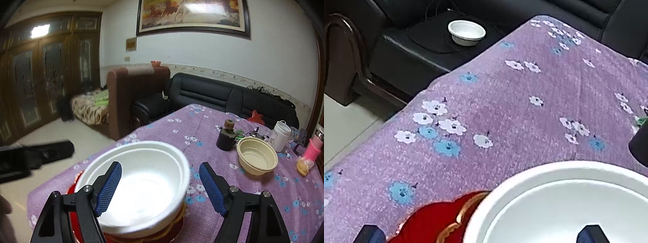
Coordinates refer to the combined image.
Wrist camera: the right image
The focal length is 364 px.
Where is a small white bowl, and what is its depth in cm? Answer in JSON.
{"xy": [465, 31], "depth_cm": 125.6}
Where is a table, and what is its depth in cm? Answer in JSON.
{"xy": [525, 105], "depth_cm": 45.8}
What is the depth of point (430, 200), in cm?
29.9
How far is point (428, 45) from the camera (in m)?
1.211
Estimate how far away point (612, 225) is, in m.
0.217
